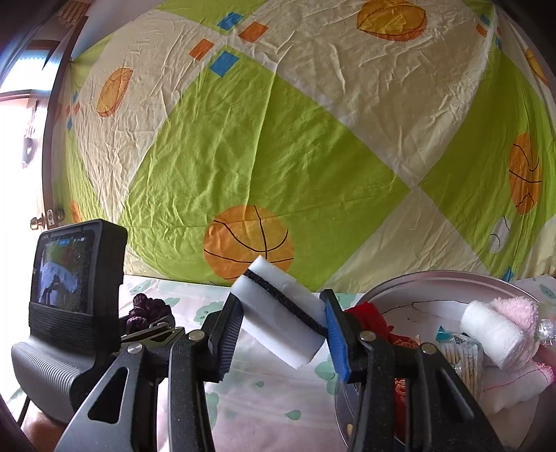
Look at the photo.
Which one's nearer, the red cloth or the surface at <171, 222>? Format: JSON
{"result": "red cloth"}
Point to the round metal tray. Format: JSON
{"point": [417, 282]}
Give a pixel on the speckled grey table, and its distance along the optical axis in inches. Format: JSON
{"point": null, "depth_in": null}
